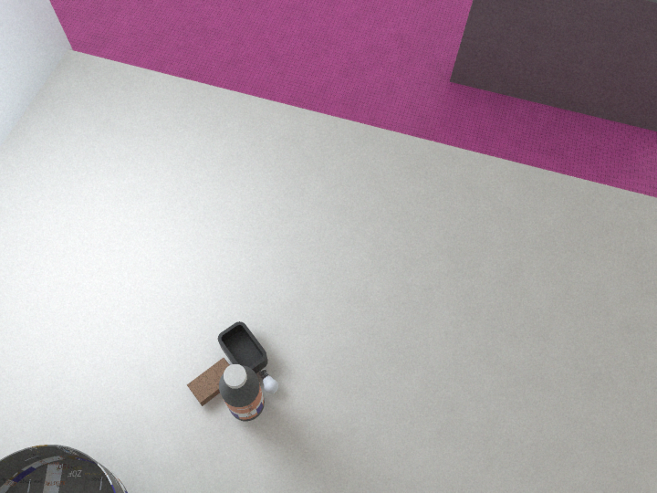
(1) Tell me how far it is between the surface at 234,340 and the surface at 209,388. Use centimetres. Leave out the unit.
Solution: 9
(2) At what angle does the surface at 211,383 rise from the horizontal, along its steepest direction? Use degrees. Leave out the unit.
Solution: 0
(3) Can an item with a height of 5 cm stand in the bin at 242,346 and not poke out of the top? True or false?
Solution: False.
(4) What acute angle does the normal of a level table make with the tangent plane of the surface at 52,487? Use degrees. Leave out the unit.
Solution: 90
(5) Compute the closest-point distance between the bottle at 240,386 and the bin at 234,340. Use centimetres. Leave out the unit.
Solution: 1
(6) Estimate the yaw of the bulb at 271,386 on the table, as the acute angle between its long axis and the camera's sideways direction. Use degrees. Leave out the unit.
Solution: 58
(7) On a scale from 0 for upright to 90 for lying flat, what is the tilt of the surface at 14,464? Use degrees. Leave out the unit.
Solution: 4
